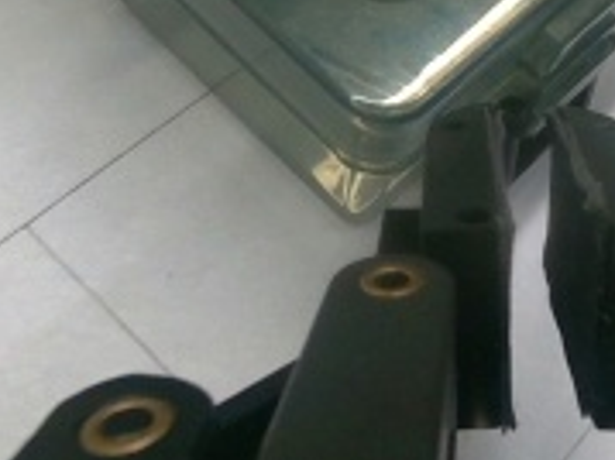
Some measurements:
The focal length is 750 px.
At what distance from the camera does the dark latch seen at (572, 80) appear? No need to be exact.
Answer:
108 millimetres.
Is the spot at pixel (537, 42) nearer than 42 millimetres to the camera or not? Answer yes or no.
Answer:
no
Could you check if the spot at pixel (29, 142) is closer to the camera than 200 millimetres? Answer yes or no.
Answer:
yes
